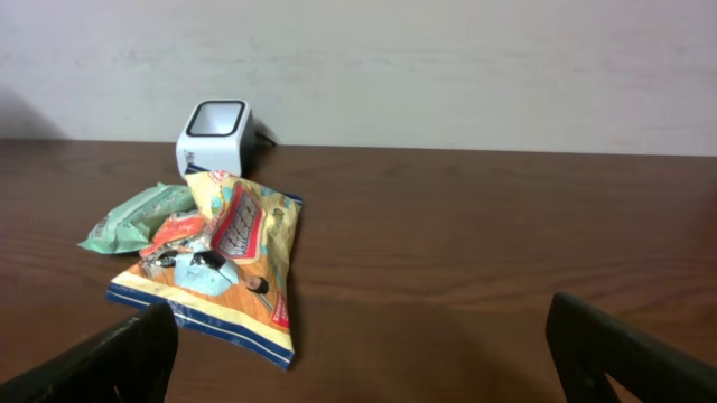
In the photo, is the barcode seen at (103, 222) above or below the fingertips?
In the photo, the barcode seen at (103, 222) is above the fingertips.

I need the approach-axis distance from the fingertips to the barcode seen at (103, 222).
That'd be 9.6in.

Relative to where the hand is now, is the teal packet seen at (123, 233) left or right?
The teal packet seen at (123, 233)? left.

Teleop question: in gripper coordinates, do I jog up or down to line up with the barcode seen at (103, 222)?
The gripper should go down.

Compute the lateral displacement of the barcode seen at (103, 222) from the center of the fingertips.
10.0in left, more or less.

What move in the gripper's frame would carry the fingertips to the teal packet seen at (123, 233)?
You'd move 8.9in left, 4.1in down and 9.1in forward.

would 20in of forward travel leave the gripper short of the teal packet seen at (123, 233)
Nope.

